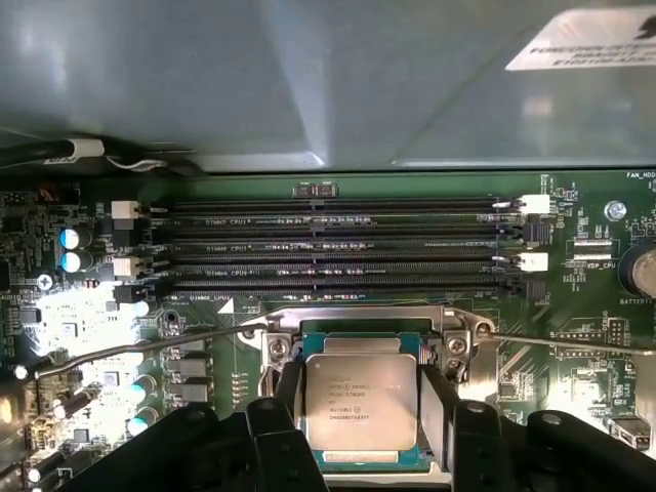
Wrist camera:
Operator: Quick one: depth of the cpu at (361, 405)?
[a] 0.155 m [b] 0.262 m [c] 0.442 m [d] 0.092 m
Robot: a
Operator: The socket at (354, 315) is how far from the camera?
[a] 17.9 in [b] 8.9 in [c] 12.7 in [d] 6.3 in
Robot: d
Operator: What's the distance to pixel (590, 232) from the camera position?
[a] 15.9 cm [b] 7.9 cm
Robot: a
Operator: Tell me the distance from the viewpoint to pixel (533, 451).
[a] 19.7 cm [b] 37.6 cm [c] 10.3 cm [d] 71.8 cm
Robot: c
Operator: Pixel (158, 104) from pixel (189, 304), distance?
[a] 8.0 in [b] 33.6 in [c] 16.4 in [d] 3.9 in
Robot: d
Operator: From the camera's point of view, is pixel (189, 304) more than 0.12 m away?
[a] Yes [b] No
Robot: a
